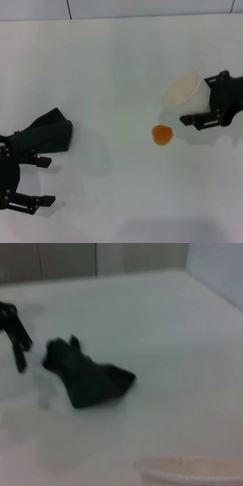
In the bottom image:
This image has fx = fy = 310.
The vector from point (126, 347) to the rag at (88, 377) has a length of 134 millimetres.
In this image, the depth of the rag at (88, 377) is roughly 375 millimetres.
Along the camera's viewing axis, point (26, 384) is 413 millimetres out.
